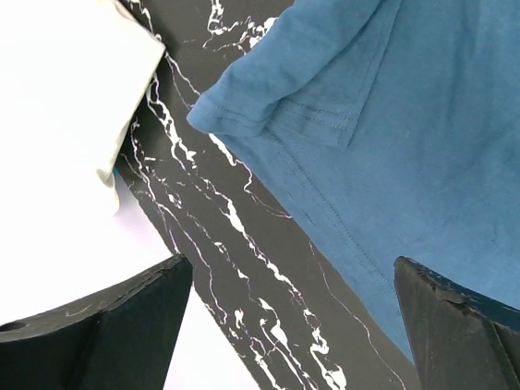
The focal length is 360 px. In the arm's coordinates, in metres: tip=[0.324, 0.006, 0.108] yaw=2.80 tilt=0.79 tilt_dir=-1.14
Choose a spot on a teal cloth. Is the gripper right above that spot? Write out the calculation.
Teal cloth: pixel (416, 123)
Spot straight below the gripper: (383, 207)
Offset right in the picture: about 0.014 m
Offset up in the picture: about 0.052 m
Picture right, in the arm's axes = (cos(yaw), sin(yaw)) = (cos(2.80), sin(2.80)) = (-0.942, 0.335)
Picture up, in the arm's axes = (-sin(yaw), cos(yaw)) = (-0.335, -0.942)
Move = offset right * picture right + offset up * picture up = 0.014 * (-0.942, 0.335) + 0.052 * (-0.335, -0.942) = (-0.031, -0.044) m
Target = tip + move = (0.324, 0.006) + (-0.031, -0.044) = (0.293, -0.038) m
Distance to move = sqrt((-0.031)^2 + (-0.044)^2) = 0.054 m
Lined up (within 0.02 m)? 0.054 >= 0.02, so no
